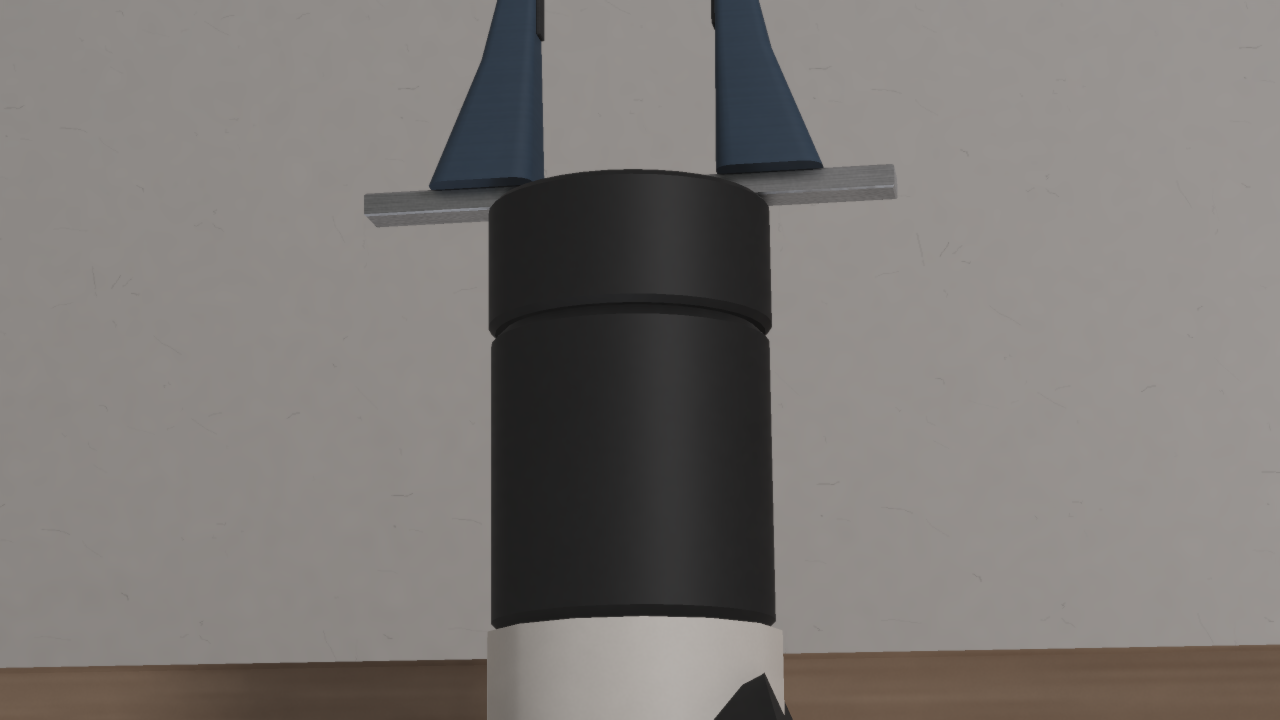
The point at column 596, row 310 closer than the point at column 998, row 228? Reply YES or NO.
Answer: YES
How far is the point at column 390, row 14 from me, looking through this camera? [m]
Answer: The z-distance from the camera to the point at column 390, row 14 is 1.59 metres.
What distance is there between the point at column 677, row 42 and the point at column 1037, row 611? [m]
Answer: Between the point at column 677, row 42 and the point at column 1037, row 611, the distance is 0.39 metres.
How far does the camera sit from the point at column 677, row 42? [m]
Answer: Along the camera's viewing axis, the point at column 677, row 42 is 1.56 metres out.
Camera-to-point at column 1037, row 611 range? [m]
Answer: The point at column 1037, row 611 lies at roughly 1.46 metres from the camera.
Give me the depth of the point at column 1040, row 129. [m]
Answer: The camera's distance to the point at column 1040, row 129 comes out to 1.52 metres.
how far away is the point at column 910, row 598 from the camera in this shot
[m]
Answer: From where the picture was taken, the point at column 910, row 598 is about 1.47 metres away.
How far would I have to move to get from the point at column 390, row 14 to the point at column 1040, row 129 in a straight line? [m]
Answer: A straight line from the point at column 390, row 14 to the point at column 1040, row 129 would be 0.39 metres long.
